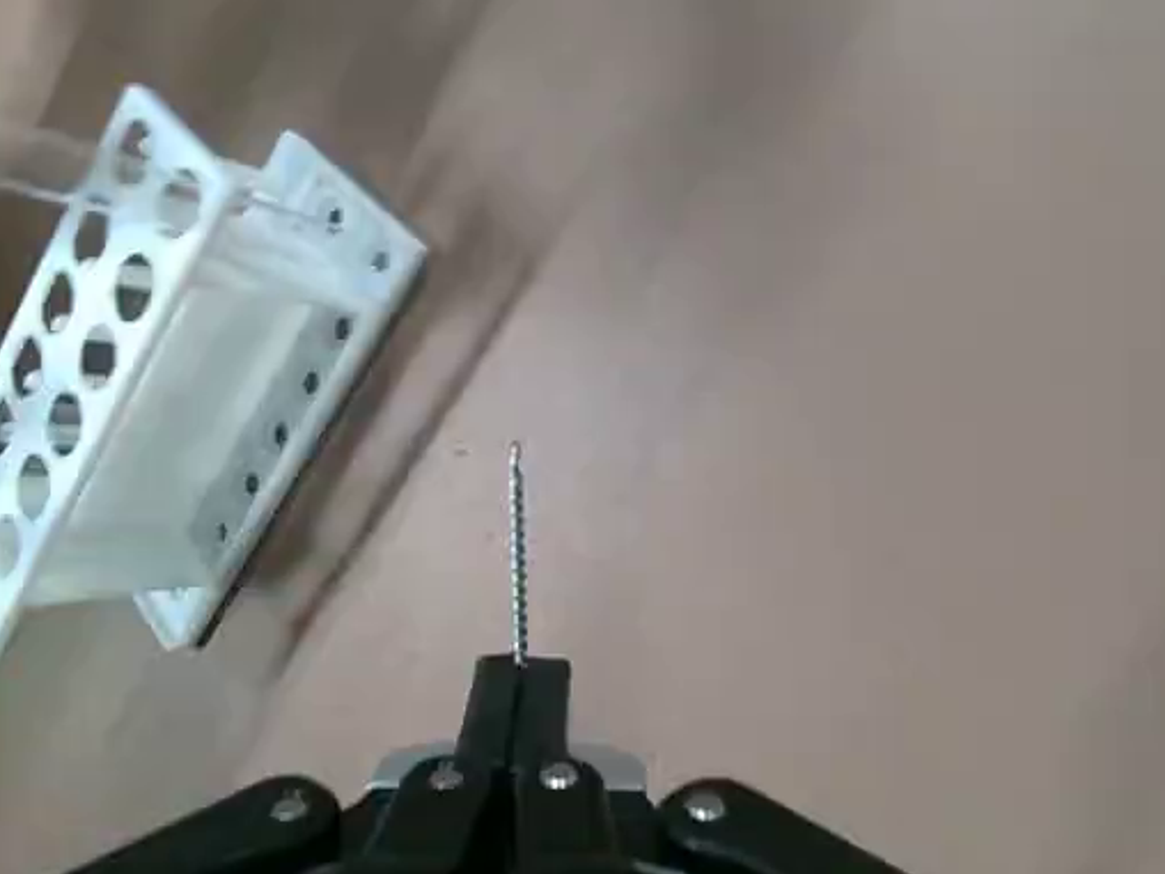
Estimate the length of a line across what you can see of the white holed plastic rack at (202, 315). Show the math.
Physical span ≈ 12.0 cm
Edges: (3, 338), (278, 504)
Apparent span = √((278 - 3)² + (504 - 338)²) = 321 px
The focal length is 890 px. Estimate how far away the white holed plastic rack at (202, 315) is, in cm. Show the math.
Depth = focal length · physical span / apparent span = 890 · 12.0 / 321 = 33.3 cm
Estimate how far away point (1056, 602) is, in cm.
23.0
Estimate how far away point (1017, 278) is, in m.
0.239
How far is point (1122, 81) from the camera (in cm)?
23.0
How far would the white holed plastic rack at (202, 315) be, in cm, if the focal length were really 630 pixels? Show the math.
Depth = focal length · physical span / apparent span = 630 · 12.0 / 321 = 23.6 cm
